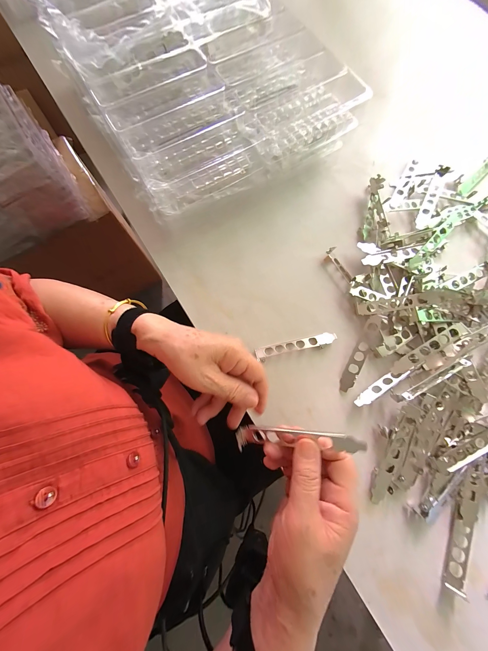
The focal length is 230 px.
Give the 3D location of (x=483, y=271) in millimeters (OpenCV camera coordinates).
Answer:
(351, -79, 337)

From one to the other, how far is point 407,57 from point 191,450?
0.872 metres

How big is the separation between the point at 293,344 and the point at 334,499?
18.1 centimetres

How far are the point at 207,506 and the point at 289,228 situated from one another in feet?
1.413

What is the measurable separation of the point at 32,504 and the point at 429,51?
3.051 ft

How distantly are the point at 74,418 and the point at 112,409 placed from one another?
0.101 feet

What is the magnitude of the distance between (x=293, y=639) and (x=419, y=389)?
282 millimetres

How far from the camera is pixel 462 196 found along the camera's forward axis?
38.7 centimetres

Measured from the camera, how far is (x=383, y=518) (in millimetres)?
286

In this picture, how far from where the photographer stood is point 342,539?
0.189 metres

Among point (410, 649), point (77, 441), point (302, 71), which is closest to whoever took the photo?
point (77, 441)

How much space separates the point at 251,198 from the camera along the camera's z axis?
1.259ft

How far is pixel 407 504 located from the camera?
0.954 ft

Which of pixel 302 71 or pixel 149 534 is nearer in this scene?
pixel 149 534

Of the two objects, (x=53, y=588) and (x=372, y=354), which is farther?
(x=372, y=354)

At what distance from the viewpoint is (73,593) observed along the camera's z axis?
0.142 metres

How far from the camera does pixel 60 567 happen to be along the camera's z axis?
0.477 ft

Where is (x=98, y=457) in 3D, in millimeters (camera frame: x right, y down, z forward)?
(-120, 109, 190)

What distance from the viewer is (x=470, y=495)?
0.282 meters

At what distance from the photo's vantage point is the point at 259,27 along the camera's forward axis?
1.196ft

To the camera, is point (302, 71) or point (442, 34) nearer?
point (302, 71)

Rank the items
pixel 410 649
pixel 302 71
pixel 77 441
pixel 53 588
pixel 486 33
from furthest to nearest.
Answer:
pixel 486 33
pixel 302 71
pixel 410 649
pixel 77 441
pixel 53 588

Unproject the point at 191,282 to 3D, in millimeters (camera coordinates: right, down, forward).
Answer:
(-83, -68, 364)
